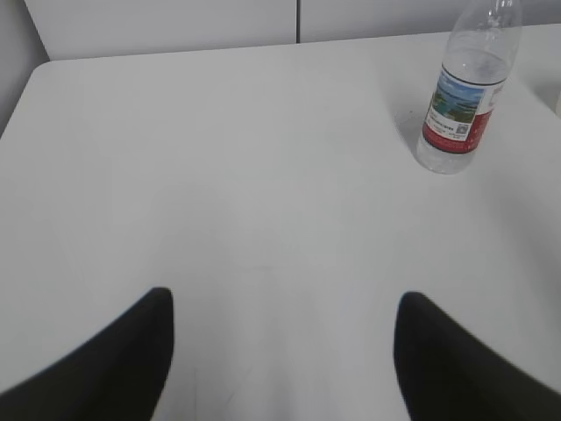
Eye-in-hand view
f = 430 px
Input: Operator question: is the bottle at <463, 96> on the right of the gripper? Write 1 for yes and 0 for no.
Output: 1
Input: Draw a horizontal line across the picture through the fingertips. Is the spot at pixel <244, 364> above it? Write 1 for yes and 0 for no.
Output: 0
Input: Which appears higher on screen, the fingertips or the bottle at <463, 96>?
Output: the bottle at <463, 96>
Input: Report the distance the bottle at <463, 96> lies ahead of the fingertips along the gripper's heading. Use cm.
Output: 33.3
